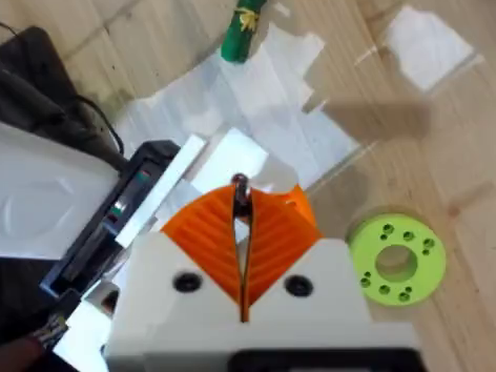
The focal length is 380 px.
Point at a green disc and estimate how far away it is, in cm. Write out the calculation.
Position in the image: (400, 284)
Edge pixels: (388, 214), (410, 303)
Size in pixels = sqrt((410 - 388)^2 + (303 - 214)^2) = 92 px
Physical size: about 9.1 cm
Depth = focal length * physical size / size in pixels = 380 * 9.1 / 92 = 37.6 cm
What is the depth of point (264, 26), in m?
0.367
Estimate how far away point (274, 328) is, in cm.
9.8
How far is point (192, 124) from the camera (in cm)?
39.3
